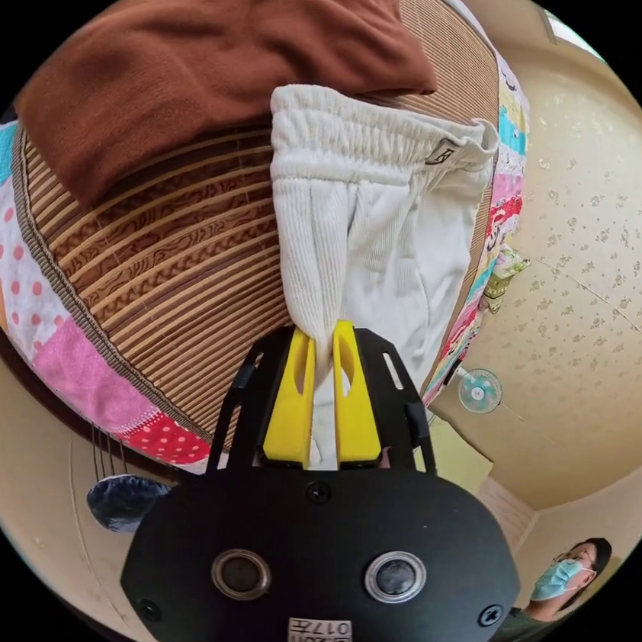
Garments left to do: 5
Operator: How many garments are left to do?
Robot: 5 garments
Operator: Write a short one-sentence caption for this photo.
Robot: A black gripper with yellow jaws pinches a piece of white ribbed clothing on a bamboo mat.
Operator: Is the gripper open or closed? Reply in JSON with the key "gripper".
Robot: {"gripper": "closed"}
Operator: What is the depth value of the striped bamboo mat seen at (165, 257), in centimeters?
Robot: The camera is 10.4 cm from the striped bamboo mat seen at (165, 257).
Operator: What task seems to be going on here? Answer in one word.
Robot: Folding
